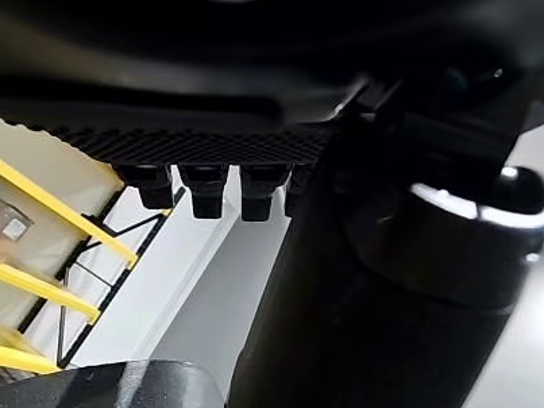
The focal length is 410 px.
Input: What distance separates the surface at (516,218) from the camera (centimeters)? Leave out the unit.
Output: 6.0
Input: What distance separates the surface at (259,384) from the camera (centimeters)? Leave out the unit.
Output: 7.4
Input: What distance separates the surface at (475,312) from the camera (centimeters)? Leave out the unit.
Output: 6.2
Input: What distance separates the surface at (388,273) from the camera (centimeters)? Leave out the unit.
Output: 6.0
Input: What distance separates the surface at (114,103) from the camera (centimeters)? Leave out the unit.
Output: 6.2
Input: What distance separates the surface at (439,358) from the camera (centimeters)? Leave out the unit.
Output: 6.3
